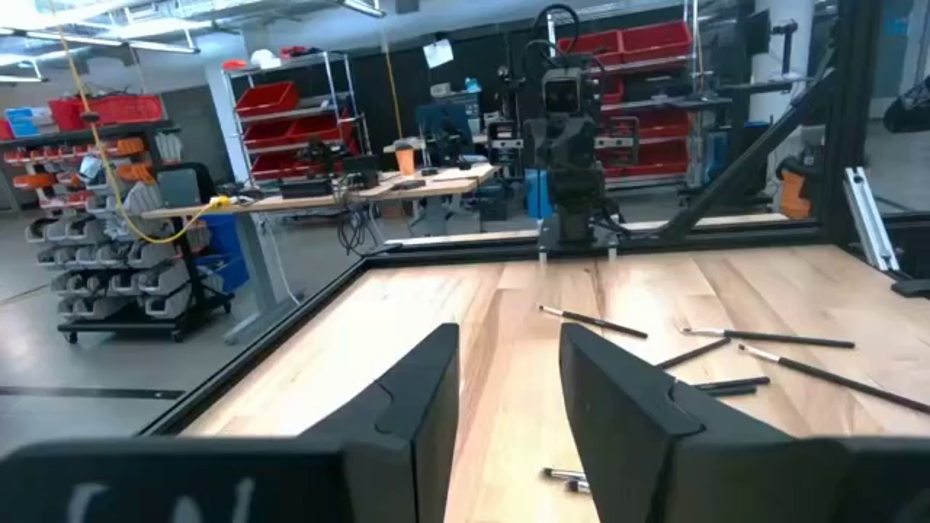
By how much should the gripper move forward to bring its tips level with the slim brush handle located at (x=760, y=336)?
0.312 metres
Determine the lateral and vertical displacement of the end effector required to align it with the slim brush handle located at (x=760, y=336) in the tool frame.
0.275 metres to the right, 0.166 metres down
